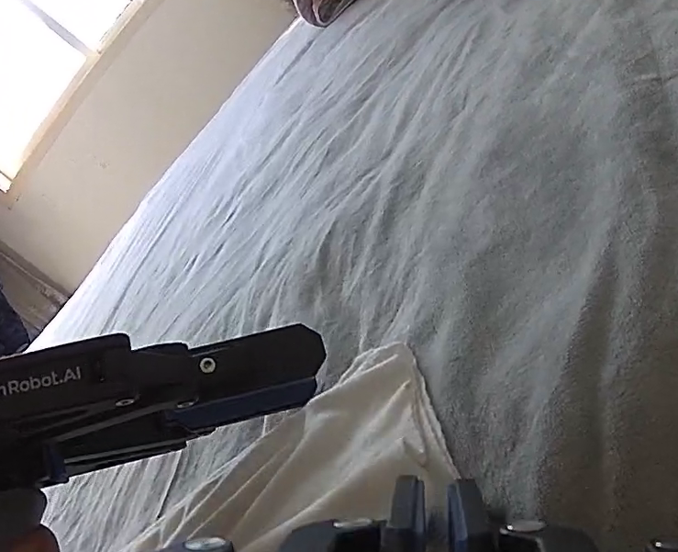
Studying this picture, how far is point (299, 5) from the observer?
43.72 inches

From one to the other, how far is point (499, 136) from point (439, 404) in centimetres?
13.1

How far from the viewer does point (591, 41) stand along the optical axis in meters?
0.260

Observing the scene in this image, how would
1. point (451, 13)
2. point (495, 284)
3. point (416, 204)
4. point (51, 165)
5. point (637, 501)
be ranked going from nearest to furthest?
point (637, 501)
point (495, 284)
point (416, 204)
point (451, 13)
point (51, 165)

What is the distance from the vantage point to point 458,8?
50.5cm

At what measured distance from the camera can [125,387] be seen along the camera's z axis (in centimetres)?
20.1

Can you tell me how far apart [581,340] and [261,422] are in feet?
0.559

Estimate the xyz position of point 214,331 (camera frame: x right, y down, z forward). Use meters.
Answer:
(-0.080, 0.034, 0.434)

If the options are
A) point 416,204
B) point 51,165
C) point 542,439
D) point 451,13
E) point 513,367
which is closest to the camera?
point 542,439

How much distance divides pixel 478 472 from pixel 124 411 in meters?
0.111

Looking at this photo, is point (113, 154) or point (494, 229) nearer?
point (494, 229)

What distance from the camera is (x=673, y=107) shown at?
0.609ft

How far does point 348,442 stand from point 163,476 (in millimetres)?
193

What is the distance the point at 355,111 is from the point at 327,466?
376mm

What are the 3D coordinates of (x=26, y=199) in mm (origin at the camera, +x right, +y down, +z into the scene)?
(-1403, -354, 2822)

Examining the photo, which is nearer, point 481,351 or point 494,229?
point 481,351

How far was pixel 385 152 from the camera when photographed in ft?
1.335

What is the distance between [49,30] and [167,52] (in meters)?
0.583

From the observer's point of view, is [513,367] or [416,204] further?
[416,204]

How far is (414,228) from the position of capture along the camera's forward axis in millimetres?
288

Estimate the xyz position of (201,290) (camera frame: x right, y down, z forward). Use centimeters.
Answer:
(-11.5, 1.1, 56.6)

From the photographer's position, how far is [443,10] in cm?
53.7

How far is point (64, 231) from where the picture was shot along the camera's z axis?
289.4cm
